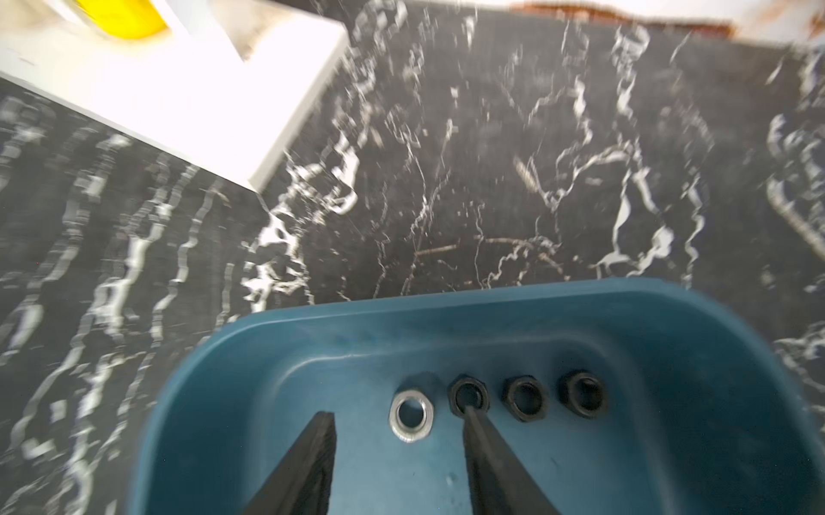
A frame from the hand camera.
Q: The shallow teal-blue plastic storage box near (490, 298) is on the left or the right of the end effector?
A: right
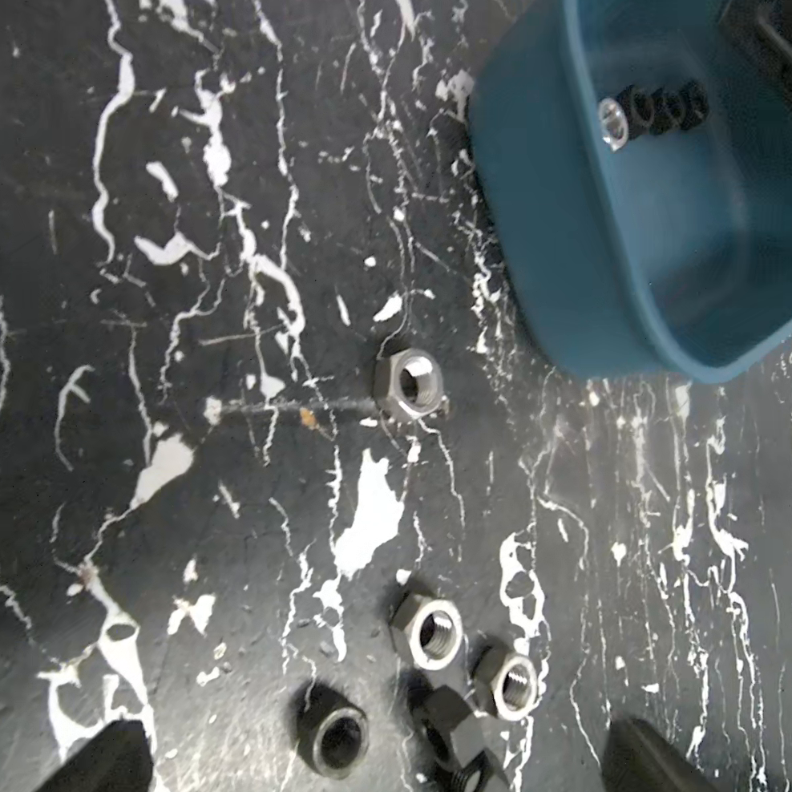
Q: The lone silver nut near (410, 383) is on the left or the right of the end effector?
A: right
